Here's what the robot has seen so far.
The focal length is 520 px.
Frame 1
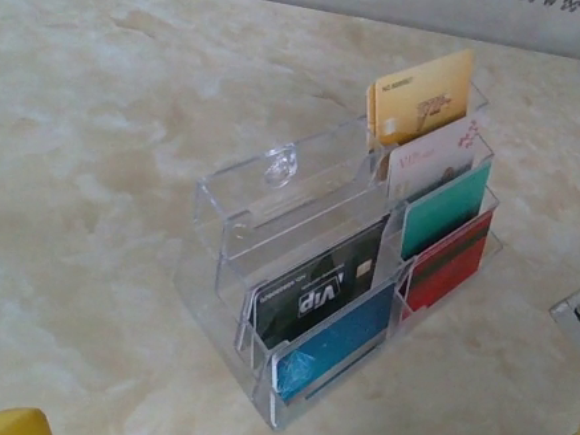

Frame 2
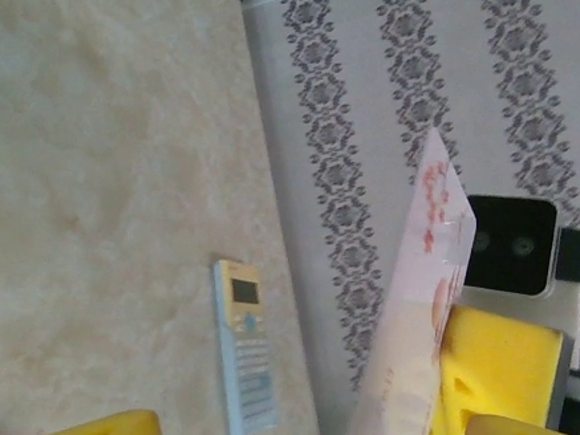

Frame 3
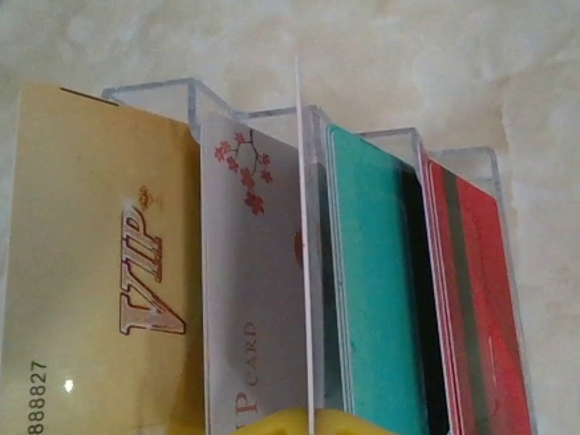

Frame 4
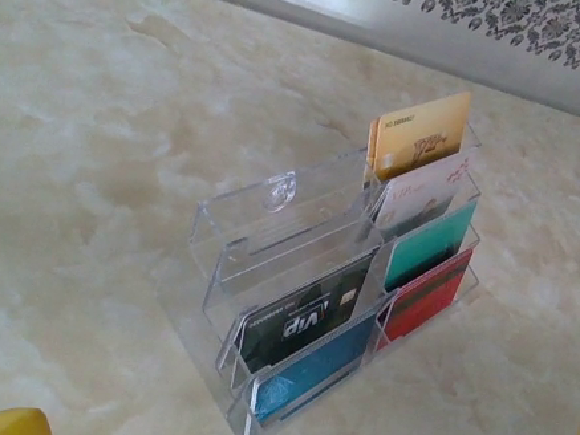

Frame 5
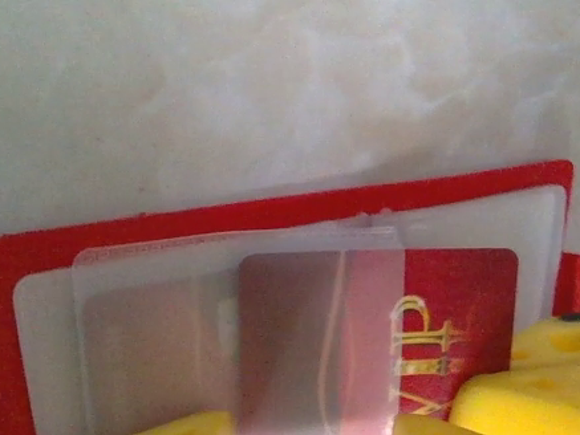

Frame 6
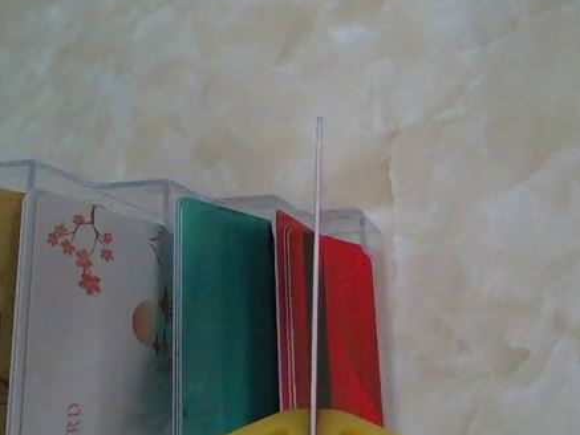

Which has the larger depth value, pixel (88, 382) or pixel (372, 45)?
Pixel (372, 45)

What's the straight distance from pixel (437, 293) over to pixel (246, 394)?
87 mm

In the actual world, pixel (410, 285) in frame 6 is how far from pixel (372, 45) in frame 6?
104 mm

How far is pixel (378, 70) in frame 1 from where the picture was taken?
471 mm

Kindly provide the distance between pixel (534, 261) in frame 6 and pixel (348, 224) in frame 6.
71 mm

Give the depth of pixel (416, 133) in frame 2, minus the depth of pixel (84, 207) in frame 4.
405 mm

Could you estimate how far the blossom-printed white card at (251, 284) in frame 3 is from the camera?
116 mm

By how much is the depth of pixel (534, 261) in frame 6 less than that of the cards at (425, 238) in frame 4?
124 mm

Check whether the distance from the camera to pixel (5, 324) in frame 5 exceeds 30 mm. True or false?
True

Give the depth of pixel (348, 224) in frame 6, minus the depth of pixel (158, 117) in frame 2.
-251 mm

